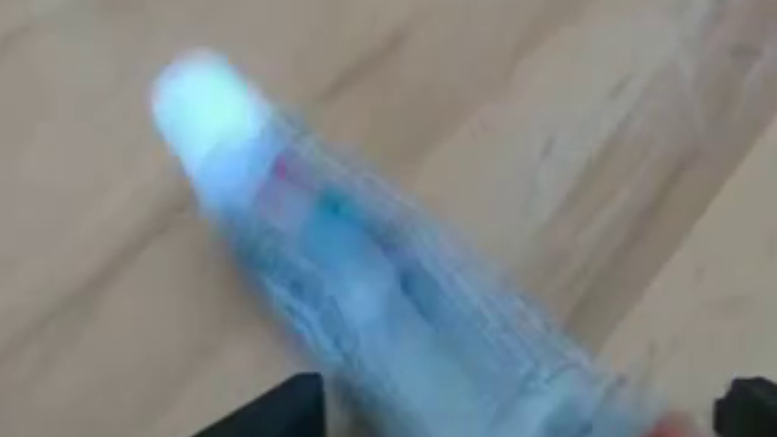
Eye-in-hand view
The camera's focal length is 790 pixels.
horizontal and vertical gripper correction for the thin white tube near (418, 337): Left: 14 millimeters, then up: 14 millimeters.
